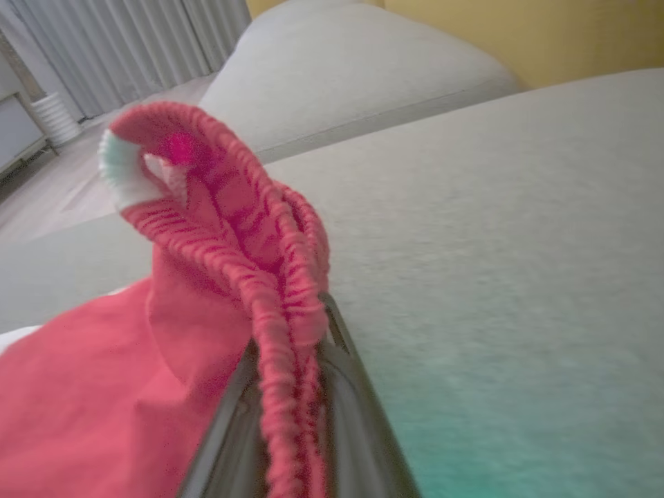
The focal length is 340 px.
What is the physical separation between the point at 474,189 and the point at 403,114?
0.985 feet

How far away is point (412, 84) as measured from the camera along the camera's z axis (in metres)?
0.490

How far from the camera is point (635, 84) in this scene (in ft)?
0.966

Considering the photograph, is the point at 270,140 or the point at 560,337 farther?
the point at 270,140

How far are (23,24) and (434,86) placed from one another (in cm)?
411.8

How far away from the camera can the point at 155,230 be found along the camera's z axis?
91 millimetres

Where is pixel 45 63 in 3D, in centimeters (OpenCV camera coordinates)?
(-264.0, -173.3, 294.9)

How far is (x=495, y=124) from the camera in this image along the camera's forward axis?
0.280m

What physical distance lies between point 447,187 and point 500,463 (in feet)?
0.513

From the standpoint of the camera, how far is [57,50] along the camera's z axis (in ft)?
9.838

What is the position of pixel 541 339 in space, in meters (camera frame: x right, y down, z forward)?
(0.078, 0.034, 0.132)

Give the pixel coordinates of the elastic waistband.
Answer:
(268, 276)

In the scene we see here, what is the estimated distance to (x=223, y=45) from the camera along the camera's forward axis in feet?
10.427

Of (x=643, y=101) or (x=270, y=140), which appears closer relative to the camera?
(x=643, y=101)

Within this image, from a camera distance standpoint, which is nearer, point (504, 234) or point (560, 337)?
point (560, 337)

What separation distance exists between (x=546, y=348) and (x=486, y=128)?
0.652 ft

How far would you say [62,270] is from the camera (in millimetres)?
254

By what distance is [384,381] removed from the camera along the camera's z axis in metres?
0.130
